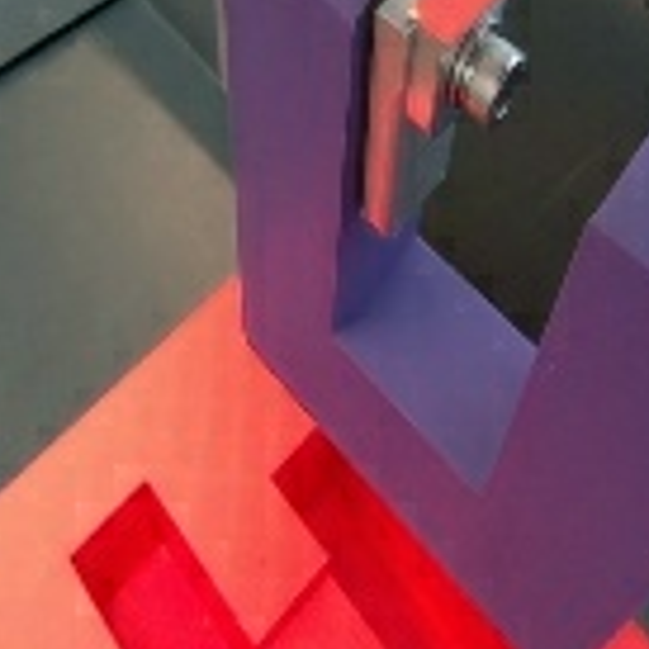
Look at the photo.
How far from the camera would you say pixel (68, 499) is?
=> 267 mm.
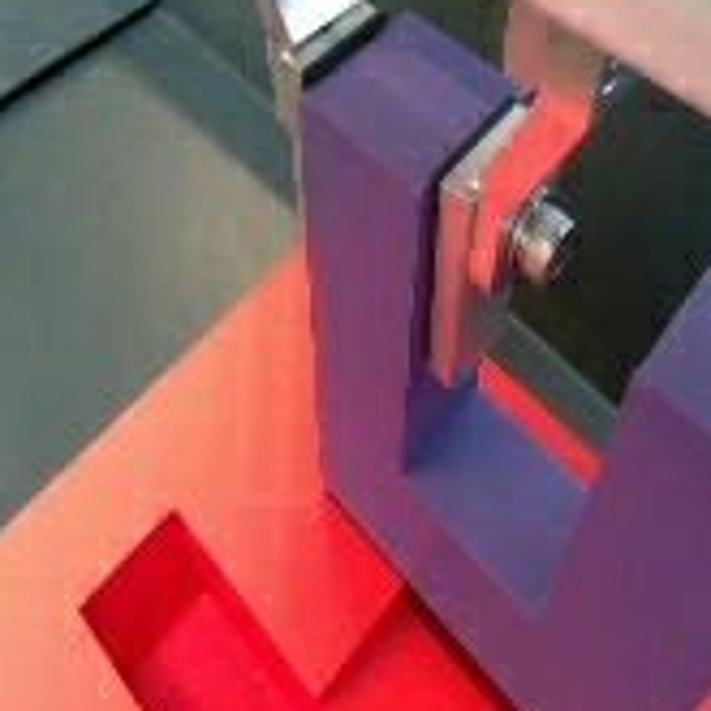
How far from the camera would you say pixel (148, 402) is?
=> 217 mm.
